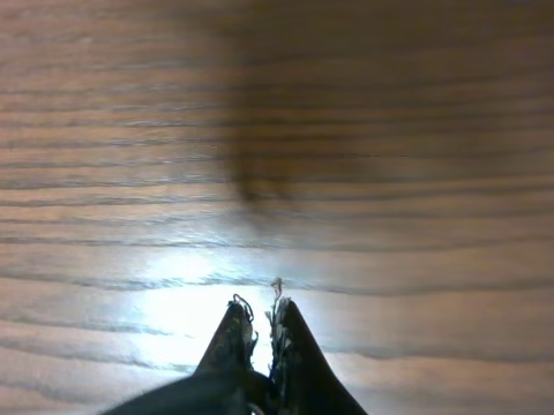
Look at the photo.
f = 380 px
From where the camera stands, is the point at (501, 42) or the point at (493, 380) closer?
point at (501, 42)
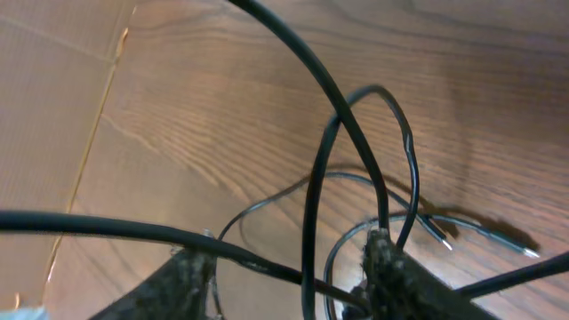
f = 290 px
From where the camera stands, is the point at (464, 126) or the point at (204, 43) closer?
point at (464, 126)
